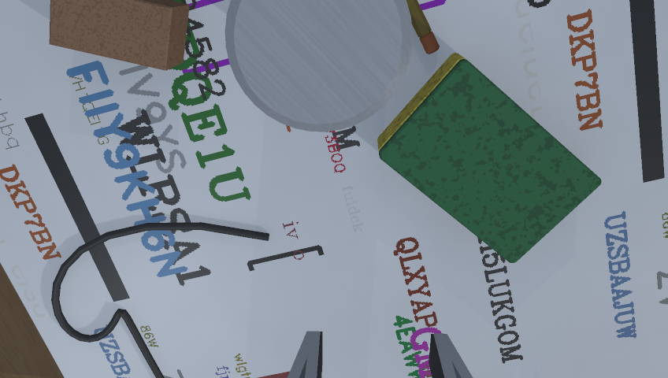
What's the distance to the box @ x=122, y=29 from the camera position? No need to be exact.
0.27 meters

Which way is the sponge @ x=484, y=160 from the hand, and how far along each of the hand's axes? No need to be exact.
0.07 meters to the right; 0.01 meters up; 0.15 meters forward

Along the gripper's forward direction, how far do the fingertips have left to the surface at x=622, y=173? No need to be exact.
0.18 meters

